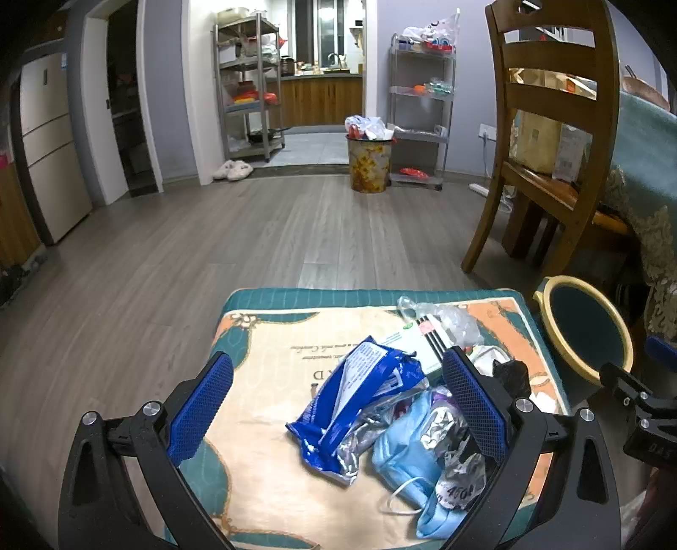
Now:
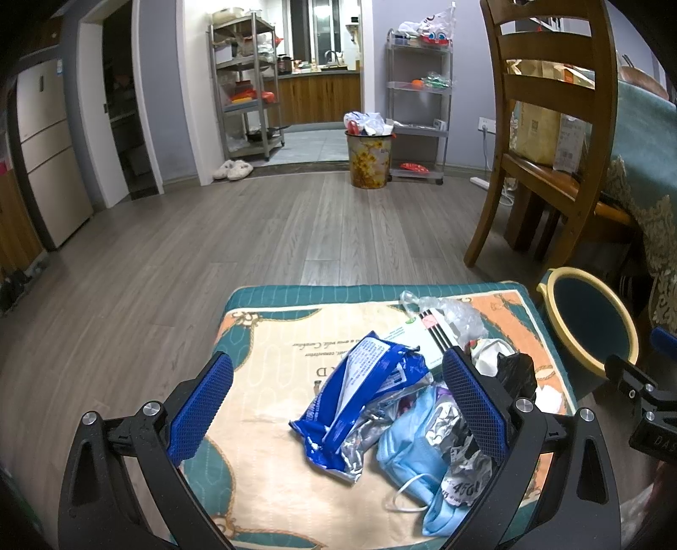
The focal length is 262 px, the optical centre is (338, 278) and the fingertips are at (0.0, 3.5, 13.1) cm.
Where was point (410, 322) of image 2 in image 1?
[407, 327]
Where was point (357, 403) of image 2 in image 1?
[354, 407]
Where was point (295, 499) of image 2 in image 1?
[291, 500]
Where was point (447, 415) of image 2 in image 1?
[442, 420]
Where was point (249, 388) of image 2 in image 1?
[247, 389]
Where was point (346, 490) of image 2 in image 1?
[342, 492]
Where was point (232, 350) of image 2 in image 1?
[231, 351]
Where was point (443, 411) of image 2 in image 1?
[438, 415]
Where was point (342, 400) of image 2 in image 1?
[339, 404]
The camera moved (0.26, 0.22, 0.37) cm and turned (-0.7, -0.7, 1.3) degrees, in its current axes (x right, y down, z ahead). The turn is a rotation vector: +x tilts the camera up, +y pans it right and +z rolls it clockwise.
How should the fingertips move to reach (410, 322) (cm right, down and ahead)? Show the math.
Same point in image 1: (407, 327)
Lens distortion: small
Corrected for the turn = (407, 327) rotated by (0.7, 0.7, -1.3) degrees = (411, 322)
Parallax in x = 411 − 410 = 1 px, too small to triangulate
Depth by eye ≈ 29.4 cm
Right of the camera ≈ 8.4 cm
Down from the camera ≈ 5.1 cm
From the fingertips = (right, down, depth) − fingertips = (8.4, 5.1, 29.4) − (0.0, 3.5, 13.1) = (8.4, 1.6, 16.3) cm
Would closing now pinch that exact spot? no
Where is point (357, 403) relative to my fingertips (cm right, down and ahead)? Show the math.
Same point in image 1: (354, 407)
Lens distortion: small
Corrected for the turn = (354, 407) rotated by (0.7, 0.7, -1.3) degrees = (360, 403)
Parallax in x = 360 − 357 = 3 px, too small to triangulate
Depth by eye ≈ 21.0 cm
Right of the camera ≈ 1.7 cm
Down from the camera ≈ 11.0 cm
From the fingertips = (right, down, depth) − fingertips = (1.7, 11.0, 21.0) − (0.0, 3.5, 13.1) = (1.7, 7.5, 7.9) cm
Would closing now pinch that exact spot? no
